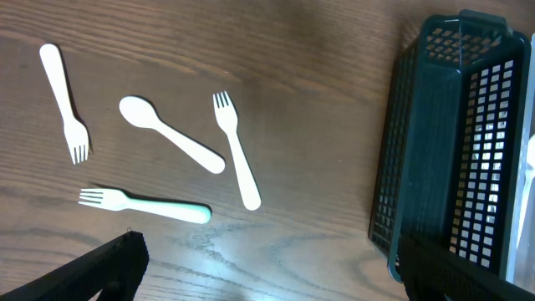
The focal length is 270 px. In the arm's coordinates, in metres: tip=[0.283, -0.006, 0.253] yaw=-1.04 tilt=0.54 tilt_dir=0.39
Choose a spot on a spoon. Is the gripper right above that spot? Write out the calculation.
Spoon: pixel (138, 111)
Going straight down, the gripper lands at: (251, 192)
Error right in the image ≈ -0.148 m
Error up in the image ≈ 0.103 m
Image right, in the arm's axes = (cos(yaw), sin(yaw)) = (cos(-1.04), sin(-1.04)) = (0.506, -0.862)
Image up, in the arm's axes = (-sin(yaw), cos(yaw)) = (0.862, 0.506)
Move = error right * image right + error up * image up = -0.148 * (0.506, -0.862) + 0.103 * (0.862, 0.506) = (0.014, 0.180) m
New position = tip + move = (0.283, -0.006) + (0.014, 0.180) = (0.297, 0.174) m
Length of the move = sqrt(0.014^2 + 0.180^2) = 0.181 m
Lined up (within 0.02 m)? 0.181 >= 0.02, so no
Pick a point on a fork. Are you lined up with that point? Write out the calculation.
Fork: pixel (75, 130)
Going straight down, the gripper lands at: (251, 192)
Error right in the image ≈ -0.227 m
Error up in the image ≈ 0.076 m
Image right, in the arm's axes = (cos(yaw), sin(yaw)) = (cos(-1.04), sin(-1.04)) = (0.506, -0.862)
Image up, in the arm's axes = (-sin(yaw), cos(yaw)) = (0.862, 0.506)
Move = error right * image right + error up * image up = -0.227 * (0.506, -0.862) + 0.076 * (0.862, 0.506) = (-0.049, 0.234) m
New position = tip + move = (0.283, -0.006) + (-0.049, 0.234) = (0.234, 0.228) m
Length of the move = sqrt((-0.049)^2 + 0.234^2) = 0.239 m
Lined up (within 0.02 m)? 0.239 >= 0.02, so no
